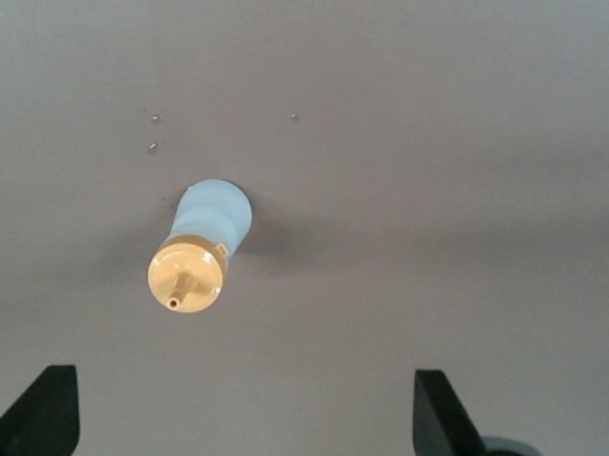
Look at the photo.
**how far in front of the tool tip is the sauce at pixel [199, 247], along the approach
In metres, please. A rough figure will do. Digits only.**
0.23

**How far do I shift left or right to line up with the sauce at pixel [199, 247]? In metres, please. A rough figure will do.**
left by 0.05

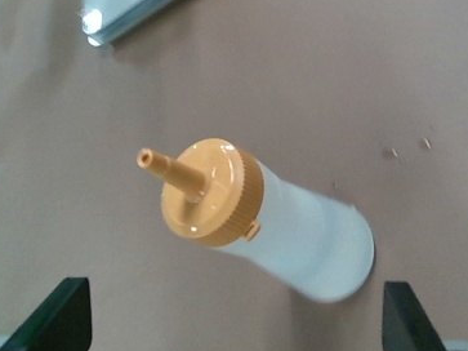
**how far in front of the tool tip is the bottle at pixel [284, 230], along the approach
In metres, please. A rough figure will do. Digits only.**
0.10

